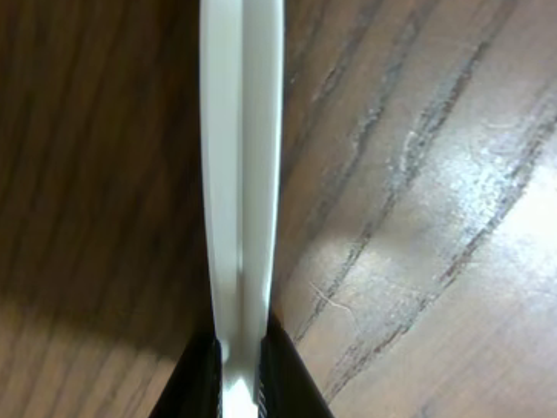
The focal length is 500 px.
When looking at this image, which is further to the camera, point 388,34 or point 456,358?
point 456,358

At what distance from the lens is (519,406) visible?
10.7 cm

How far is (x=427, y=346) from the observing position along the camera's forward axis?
98mm

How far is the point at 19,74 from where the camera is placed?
70 mm

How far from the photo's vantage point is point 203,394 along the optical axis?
6.7cm

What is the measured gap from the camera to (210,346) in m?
0.08

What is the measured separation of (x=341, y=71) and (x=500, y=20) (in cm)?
2.3

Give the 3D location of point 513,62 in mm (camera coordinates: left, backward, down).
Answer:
(-33, -73, -21)

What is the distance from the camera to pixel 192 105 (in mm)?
74

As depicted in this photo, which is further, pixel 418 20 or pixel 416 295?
pixel 416 295

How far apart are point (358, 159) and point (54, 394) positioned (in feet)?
0.26

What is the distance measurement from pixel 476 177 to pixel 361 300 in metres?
0.03

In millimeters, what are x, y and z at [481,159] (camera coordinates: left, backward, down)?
(-31, -80, -8)

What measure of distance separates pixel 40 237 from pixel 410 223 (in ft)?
0.21

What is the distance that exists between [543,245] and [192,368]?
62mm

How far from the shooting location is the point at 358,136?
7.8 cm

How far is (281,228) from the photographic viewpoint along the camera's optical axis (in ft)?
0.28

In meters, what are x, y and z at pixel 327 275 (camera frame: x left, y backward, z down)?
(-0.008, -0.089, 0.012)

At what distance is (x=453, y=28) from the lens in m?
0.07

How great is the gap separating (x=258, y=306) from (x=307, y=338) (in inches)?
0.50
